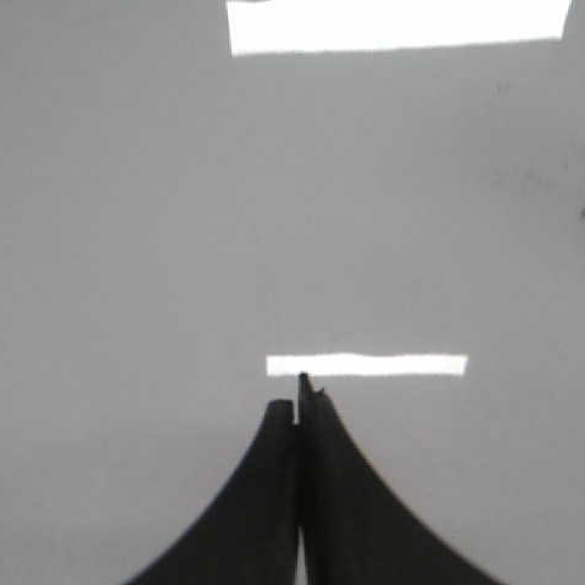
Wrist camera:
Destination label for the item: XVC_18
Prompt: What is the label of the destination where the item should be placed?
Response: XVC_18

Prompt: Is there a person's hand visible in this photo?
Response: No, there is no person's hand visible in this photo.

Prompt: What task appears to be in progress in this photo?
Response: No particular task is evident, as the gripper is not visibly handling any object and only a plain grey surface with bright white strips is in view.

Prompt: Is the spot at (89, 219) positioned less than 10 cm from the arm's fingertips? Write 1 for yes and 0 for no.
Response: 0

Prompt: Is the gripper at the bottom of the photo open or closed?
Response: The gripper appears to be closed, as its dark fingers meet with almost no gap between them.

